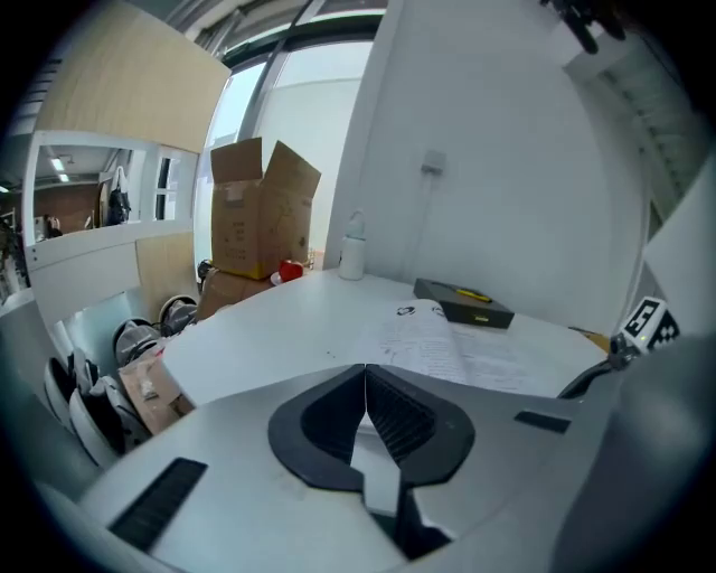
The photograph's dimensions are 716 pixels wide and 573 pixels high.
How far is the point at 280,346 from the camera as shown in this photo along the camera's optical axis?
198 mm

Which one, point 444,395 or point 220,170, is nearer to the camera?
point 444,395

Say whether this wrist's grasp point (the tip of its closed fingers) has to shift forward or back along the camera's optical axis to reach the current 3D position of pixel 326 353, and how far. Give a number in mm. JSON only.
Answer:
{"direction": "forward", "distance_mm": 94}

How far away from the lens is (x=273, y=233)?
20.15 inches

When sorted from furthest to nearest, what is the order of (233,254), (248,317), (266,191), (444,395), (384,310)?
(233,254) → (266,191) → (384,310) → (248,317) → (444,395)

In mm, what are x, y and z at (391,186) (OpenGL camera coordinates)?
(119, 389, -609)

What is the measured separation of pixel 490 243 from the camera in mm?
588

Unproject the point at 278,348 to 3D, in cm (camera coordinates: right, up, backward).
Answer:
(-10.5, -8.2, -19.3)

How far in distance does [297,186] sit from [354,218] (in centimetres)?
27.3

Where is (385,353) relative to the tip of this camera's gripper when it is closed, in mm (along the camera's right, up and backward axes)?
(26, -41, -110)

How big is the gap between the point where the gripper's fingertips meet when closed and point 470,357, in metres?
0.213

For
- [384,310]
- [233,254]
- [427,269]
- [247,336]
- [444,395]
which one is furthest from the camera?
[427,269]

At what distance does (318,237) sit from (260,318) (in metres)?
0.891

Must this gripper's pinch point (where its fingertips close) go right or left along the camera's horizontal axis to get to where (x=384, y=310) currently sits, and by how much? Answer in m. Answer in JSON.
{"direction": "right", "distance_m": 0.042}

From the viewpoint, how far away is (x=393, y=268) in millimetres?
694

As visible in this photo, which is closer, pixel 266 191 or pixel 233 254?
pixel 266 191

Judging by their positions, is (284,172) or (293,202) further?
(293,202)

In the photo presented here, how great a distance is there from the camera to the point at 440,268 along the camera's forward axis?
2.151 feet

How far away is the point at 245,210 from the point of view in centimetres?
42.7

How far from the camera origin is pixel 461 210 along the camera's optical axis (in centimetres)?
58.3

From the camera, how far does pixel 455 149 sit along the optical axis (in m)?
0.515

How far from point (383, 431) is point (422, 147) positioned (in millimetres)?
817

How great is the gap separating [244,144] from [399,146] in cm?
55.6

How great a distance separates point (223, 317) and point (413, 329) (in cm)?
30.8

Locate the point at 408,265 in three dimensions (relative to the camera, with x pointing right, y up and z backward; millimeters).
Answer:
(198, 76, -679)

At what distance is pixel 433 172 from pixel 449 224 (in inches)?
8.50

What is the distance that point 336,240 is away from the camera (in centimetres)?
67.7
